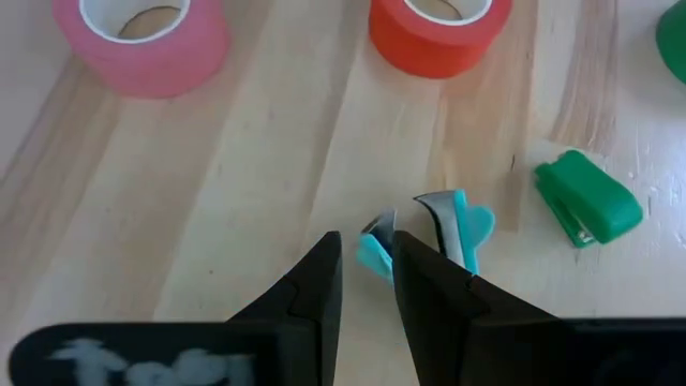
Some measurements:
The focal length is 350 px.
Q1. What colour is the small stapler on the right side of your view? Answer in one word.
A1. Green

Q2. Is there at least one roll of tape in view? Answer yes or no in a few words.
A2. Yes, there is.

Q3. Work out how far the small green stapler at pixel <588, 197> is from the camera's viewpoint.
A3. 0.133 m

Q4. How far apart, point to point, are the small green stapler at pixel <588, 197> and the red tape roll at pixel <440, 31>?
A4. 0.087 m

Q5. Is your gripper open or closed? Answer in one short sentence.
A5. My gripper is partly open, with a gap between the fingertips.

